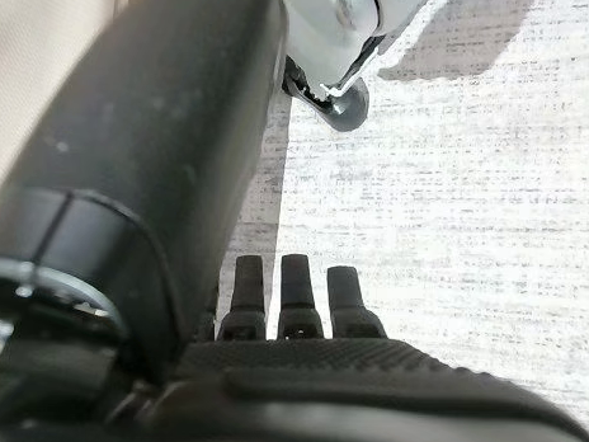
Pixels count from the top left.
Query: Please tell me the depth of the point at (x=531, y=194) as seen from the camera.
Result: 21 inches
Query: I need to know if the point at (x=479, y=240) is closer than 50 inches to the camera. (yes/no)
Result: Yes
Query: What distance separates the point at (x=457, y=285) from the camera?
Result: 22 inches
Query: How far is the point at (x=527, y=205) from where the picture was taken?
Result: 21 inches
